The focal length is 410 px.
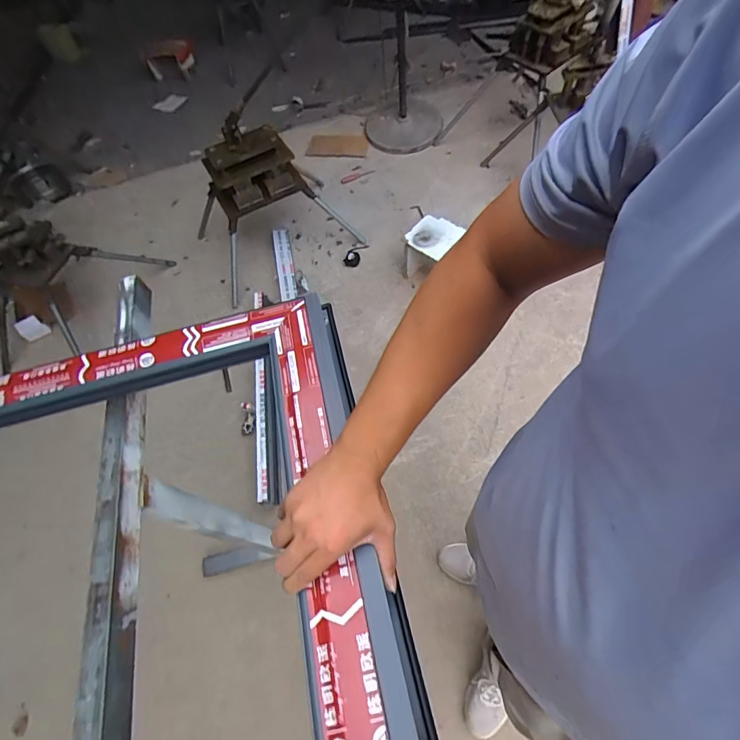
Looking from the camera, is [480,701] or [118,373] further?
[480,701]

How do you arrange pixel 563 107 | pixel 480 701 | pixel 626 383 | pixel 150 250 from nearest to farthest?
pixel 626 383, pixel 480 701, pixel 563 107, pixel 150 250

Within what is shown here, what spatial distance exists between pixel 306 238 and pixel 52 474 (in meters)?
1.44

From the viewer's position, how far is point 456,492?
138.8 centimetres

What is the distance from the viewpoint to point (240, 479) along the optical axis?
4.624ft

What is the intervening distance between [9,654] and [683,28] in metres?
1.96

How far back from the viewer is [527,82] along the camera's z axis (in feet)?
7.44

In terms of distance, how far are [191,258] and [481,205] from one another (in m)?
1.45

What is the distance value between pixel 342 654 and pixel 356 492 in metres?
0.14

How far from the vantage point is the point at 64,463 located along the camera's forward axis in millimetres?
1645

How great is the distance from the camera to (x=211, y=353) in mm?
620

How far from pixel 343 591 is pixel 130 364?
0.46m

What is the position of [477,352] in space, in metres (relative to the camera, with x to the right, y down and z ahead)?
(0.108, -0.018, 0.417)

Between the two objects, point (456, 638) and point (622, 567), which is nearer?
point (622, 567)

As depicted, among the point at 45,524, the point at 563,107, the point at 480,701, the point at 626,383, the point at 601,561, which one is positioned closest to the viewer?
the point at 626,383

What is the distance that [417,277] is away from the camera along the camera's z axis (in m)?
1.83

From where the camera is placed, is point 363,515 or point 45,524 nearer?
point 363,515

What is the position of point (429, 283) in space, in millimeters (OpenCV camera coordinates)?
(59, -85, 405)

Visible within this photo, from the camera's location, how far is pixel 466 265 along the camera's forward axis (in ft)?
1.25

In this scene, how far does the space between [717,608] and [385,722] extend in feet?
0.95

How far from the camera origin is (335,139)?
2.23 metres

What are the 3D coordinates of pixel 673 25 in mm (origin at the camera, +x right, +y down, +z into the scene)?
(144, -164, 196)

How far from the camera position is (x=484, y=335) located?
1.344ft
